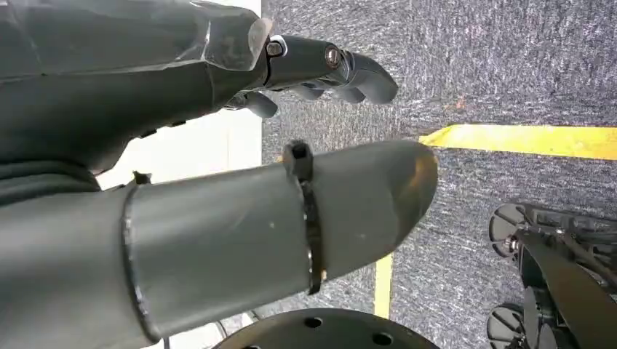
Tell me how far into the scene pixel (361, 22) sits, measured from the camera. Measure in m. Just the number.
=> 0.709
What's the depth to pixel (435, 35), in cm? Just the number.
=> 57.6
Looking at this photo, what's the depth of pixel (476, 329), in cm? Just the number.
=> 57.2
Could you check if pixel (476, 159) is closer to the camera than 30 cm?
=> No.
